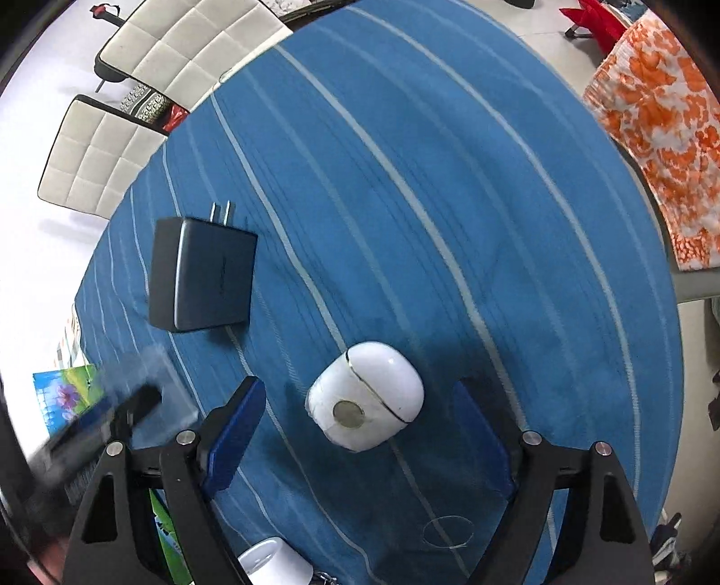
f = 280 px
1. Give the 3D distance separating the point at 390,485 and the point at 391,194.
Around 16.5 cm.
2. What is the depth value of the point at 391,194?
Around 13.1 cm.
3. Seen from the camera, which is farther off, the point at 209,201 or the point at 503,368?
The point at 209,201.
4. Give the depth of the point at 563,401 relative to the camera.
Around 11.2 cm.
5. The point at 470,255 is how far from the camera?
Around 12.3 cm.
